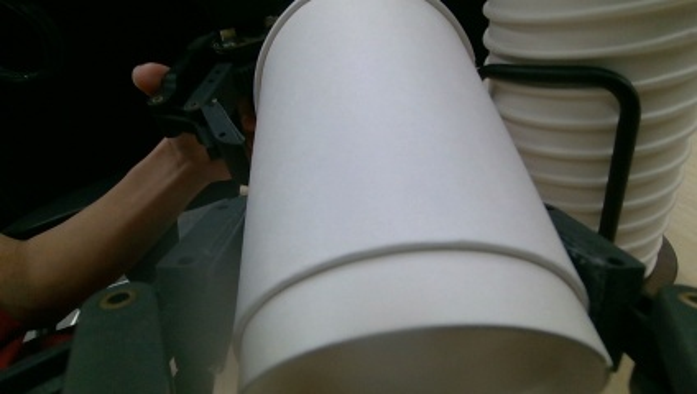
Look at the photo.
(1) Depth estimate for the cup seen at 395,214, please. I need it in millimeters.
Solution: 52
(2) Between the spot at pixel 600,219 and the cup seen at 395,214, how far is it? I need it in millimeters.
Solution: 148
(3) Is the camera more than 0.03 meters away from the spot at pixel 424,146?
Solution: yes
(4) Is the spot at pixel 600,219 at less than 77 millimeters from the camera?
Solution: no
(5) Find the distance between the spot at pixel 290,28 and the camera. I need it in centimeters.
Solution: 9.8
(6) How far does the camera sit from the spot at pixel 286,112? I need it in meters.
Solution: 0.077
